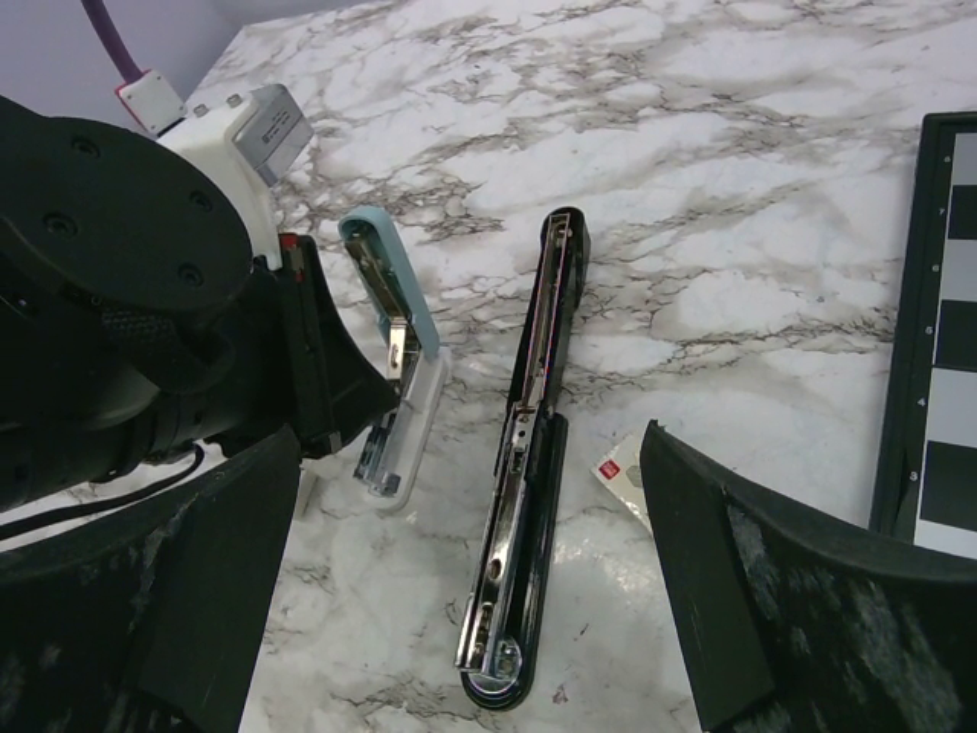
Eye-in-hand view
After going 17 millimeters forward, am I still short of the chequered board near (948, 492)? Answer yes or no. yes
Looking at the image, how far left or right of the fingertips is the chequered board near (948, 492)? 191 millimeters to the right, roughly.
